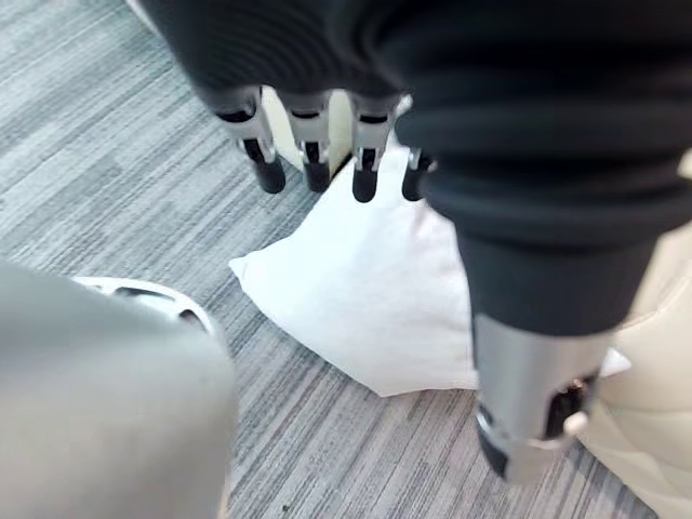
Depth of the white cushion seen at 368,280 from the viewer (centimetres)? 36 centimetres
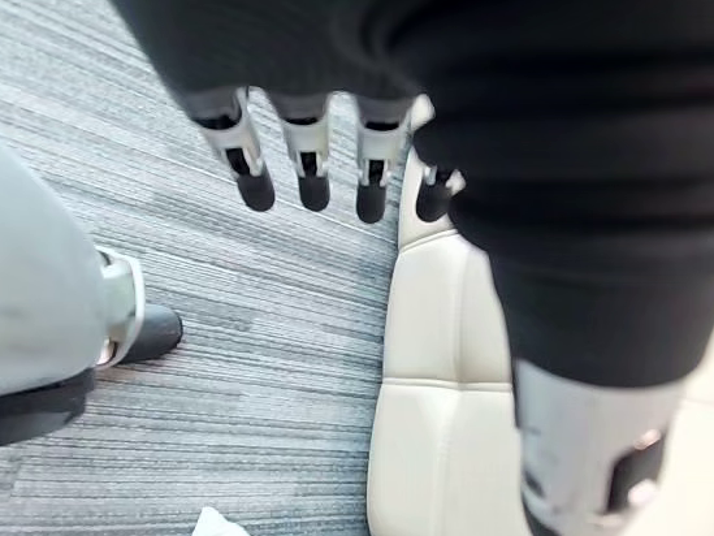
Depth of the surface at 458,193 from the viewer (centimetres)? 6 centimetres
